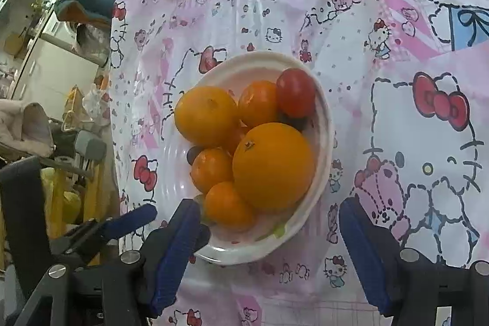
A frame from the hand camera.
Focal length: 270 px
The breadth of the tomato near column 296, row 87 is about three centimetres.
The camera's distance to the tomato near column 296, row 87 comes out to twenty centimetres.
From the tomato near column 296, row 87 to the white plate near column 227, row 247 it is fourteen centimetres.
